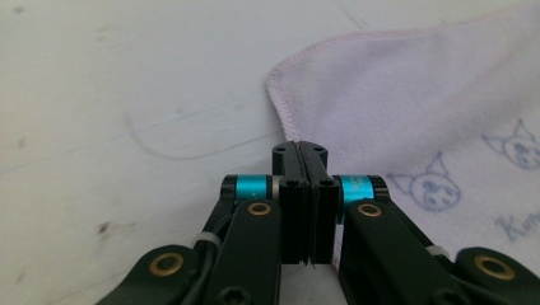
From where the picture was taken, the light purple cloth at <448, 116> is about 0.14 m away.
